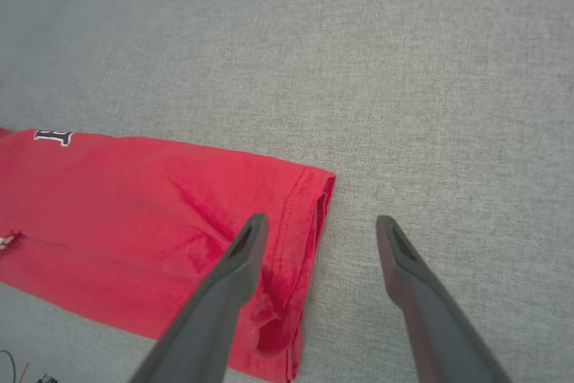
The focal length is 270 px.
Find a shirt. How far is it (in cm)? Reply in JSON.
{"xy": [122, 220], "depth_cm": 17.9}
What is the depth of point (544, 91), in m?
0.143
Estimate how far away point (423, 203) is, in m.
0.149
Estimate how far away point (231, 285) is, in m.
0.073
